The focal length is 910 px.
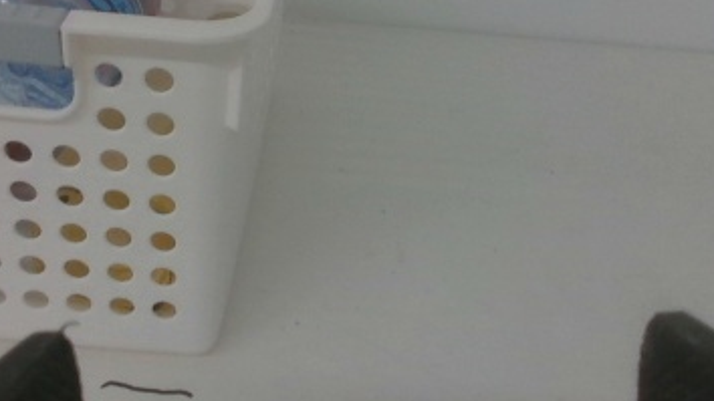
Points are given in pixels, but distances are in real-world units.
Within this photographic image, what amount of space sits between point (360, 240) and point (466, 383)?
98 millimetres

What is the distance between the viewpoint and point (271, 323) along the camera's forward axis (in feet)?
1.25

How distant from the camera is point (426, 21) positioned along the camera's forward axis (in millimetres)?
627

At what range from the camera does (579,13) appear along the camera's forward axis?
2.030ft

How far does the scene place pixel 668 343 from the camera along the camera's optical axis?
0.363 feet

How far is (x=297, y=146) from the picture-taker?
503 mm

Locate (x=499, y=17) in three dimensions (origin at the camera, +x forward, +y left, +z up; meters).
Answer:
(0.623, -0.097, 0.126)

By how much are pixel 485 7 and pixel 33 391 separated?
1.814ft

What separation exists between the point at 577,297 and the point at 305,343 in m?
0.13

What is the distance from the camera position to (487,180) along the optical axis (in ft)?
1.61

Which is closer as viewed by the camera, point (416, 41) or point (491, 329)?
point (491, 329)

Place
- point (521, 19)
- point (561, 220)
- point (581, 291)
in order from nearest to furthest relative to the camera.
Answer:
point (581, 291)
point (561, 220)
point (521, 19)

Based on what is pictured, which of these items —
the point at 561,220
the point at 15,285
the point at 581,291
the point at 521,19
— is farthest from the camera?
the point at 521,19

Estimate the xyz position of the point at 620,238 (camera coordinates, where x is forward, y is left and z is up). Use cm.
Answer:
(45.7, -13.0, -1.9)

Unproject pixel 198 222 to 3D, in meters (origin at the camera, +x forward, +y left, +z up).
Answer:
(0.295, 0.051, -0.007)

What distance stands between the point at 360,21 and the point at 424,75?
7.3 centimetres

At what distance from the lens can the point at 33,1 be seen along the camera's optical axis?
0.35 m

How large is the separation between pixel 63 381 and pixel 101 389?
0.791ft

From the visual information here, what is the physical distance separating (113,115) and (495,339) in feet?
0.64

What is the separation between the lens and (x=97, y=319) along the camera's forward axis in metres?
0.33

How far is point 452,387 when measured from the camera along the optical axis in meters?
0.36

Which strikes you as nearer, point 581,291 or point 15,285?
point 15,285

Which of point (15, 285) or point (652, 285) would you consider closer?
point (15, 285)
